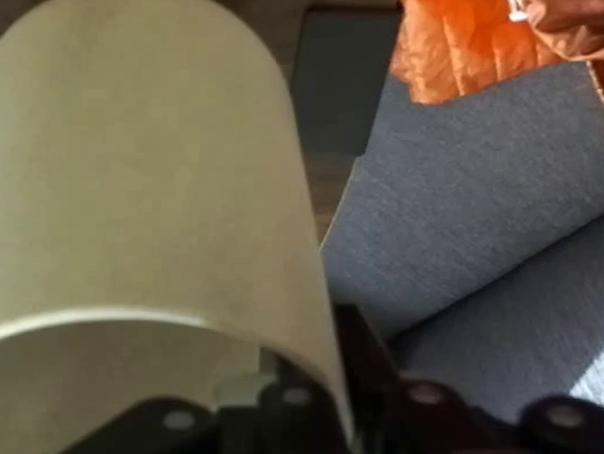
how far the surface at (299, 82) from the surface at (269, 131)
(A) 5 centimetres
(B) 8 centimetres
B
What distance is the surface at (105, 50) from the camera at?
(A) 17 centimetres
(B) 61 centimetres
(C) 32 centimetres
A
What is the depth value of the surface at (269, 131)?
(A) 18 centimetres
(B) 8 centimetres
A
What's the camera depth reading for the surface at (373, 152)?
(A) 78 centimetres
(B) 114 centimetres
B
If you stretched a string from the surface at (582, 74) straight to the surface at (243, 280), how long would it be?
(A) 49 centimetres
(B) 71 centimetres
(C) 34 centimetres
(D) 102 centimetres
D
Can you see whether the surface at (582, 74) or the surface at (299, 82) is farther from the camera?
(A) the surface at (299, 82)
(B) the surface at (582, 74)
B
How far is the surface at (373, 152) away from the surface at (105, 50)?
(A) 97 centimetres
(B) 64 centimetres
A
